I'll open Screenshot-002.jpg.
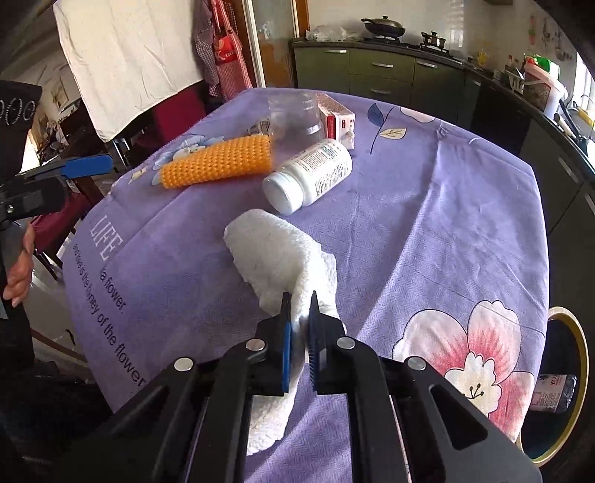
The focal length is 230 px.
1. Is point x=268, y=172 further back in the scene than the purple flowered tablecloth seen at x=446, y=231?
yes
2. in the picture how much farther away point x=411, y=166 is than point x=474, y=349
By about 4.9 inches.
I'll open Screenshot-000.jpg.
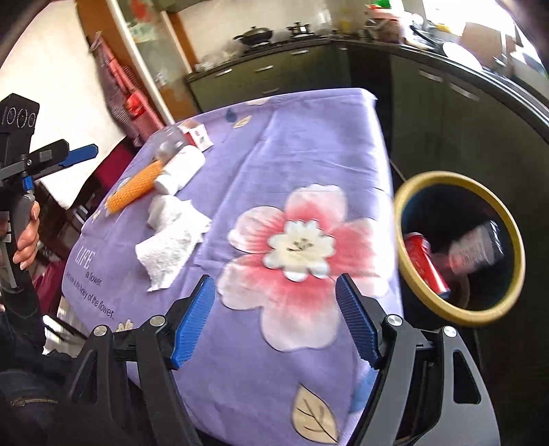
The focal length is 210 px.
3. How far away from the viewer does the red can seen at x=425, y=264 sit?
8.8 inches.
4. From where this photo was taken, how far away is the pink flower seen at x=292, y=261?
The depth is 7.1 inches.
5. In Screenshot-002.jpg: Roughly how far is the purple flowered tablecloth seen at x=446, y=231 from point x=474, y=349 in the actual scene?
I get 4.4 inches.
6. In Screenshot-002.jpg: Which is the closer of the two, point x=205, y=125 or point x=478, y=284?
Point x=478, y=284, it seems.
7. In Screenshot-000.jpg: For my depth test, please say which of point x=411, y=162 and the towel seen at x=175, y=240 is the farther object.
Point x=411, y=162 is farther.
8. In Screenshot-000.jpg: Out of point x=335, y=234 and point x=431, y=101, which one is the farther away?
Point x=431, y=101 is further.
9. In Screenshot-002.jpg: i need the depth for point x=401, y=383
Roughly 2.5 inches.
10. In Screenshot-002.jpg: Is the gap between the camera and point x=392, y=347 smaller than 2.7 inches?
no
